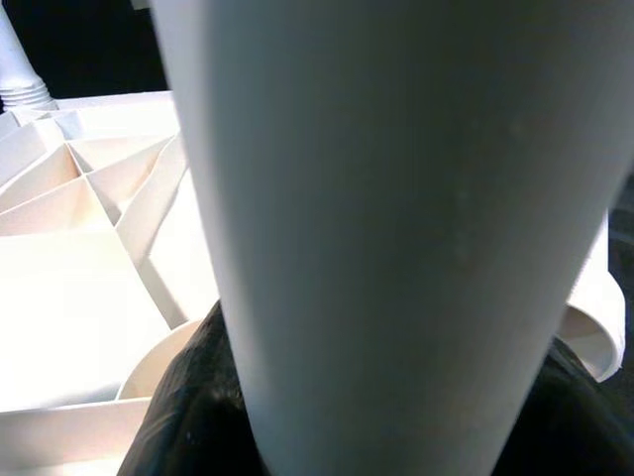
Q: What's the depth of pixel (282, 253) in this frame?
A: 5.1 cm
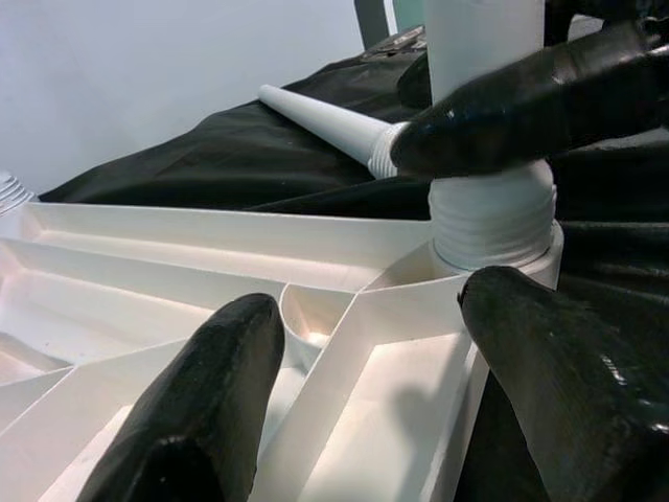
Q: What's the depth of pixel (524, 105) in this frame?
A: 11.0 cm
